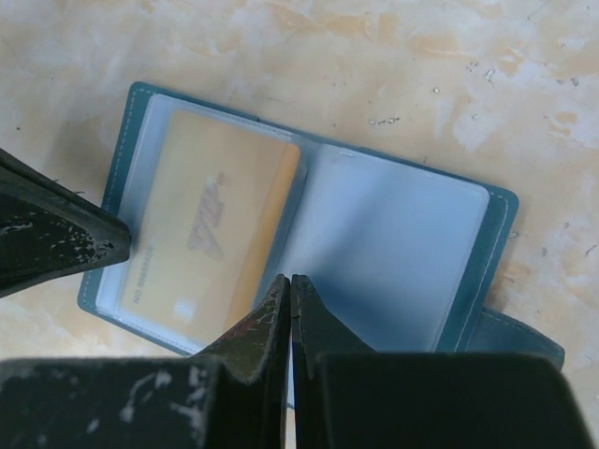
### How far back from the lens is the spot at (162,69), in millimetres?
174 millimetres.

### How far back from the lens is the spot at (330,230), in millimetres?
153 millimetres.

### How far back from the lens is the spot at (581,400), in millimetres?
141 millimetres.

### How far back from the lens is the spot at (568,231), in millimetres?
141 millimetres.

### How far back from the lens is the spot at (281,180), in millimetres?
153 millimetres.

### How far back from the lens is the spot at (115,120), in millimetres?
179 millimetres.

